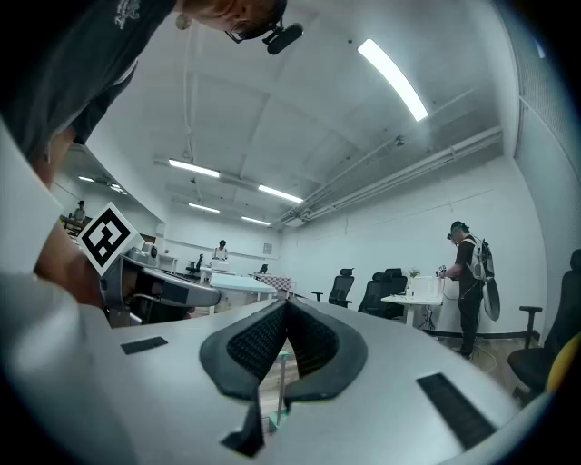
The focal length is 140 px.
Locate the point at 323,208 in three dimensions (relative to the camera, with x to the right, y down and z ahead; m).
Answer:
(0.960, -0.622, 3.693)

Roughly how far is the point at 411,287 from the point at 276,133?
11.462 ft

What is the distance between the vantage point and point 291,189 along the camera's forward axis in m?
4.353

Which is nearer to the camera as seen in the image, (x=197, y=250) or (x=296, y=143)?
(x=296, y=143)

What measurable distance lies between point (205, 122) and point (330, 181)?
306.4 centimetres

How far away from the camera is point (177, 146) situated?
8.623ft

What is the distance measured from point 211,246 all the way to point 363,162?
614.4cm

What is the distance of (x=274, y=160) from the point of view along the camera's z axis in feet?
10.712

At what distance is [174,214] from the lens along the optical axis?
4939mm

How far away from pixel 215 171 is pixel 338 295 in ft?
11.344

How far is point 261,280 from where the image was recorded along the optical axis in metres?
3.742

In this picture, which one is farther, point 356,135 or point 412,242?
point 356,135

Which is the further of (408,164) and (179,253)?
(179,253)

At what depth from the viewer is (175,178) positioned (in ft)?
12.365

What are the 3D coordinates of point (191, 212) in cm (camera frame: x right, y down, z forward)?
(-433.4, -83.3, 528.4)

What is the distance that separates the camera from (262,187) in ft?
10.228

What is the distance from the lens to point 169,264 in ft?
14.613
